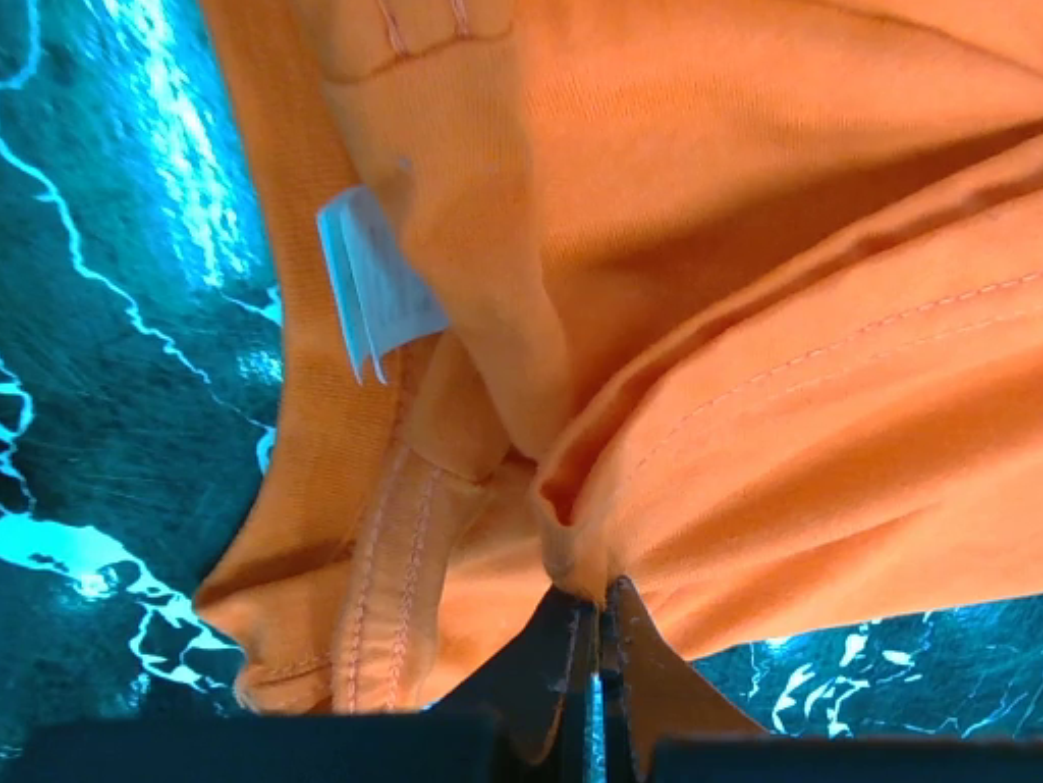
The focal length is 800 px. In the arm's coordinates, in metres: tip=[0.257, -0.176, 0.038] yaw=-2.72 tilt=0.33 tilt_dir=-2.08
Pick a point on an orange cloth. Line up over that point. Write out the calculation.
Orange cloth: at (848, 298)
Spot straight below the gripper: (569, 507)
Offset right in the picture ~ 0.042 m
Offset up in the picture ~ 0.052 m
Picture right, in the arm's axes = (cos(yaw), sin(yaw)) = (cos(-2.72), sin(-2.72)) = (-0.912, -0.409)
Picture up, in the arm's axes = (-sin(yaw), cos(yaw)) = (0.409, -0.912)
Move = offset right * picture right + offset up * picture up = 0.042 * (-0.912, -0.409) + 0.052 * (0.409, -0.912) = (-0.017, -0.065) m
Goal = tip + move = (0.257, -0.176) + (-0.017, -0.065) = (0.240, -0.241) m
Distance to move = sqrt((-0.017)**2 + (-0.065)**2) = 0.067 m
Lined up before moving (within 0.02 m)? 0.067 >= 0.02, so no
